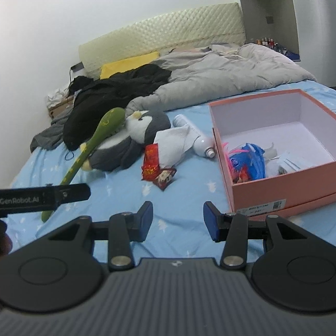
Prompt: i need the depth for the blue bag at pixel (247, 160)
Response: The depth is 0.405 m.

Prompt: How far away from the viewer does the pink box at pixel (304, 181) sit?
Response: I'd estimate 0.254 m.

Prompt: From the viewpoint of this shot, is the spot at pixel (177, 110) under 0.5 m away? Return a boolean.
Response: false

